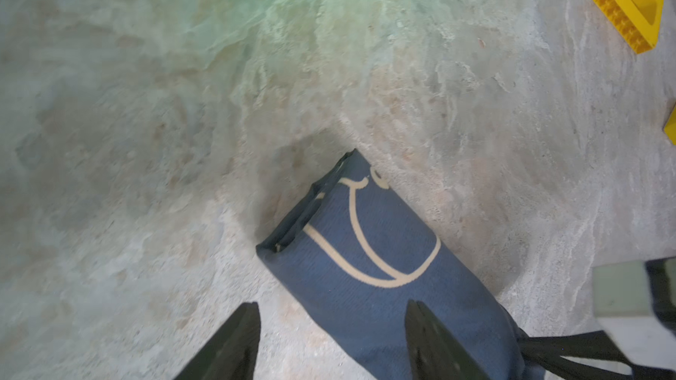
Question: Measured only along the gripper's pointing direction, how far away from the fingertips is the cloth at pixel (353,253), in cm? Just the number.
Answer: 5.6

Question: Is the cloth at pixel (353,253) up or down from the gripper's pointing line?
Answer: down

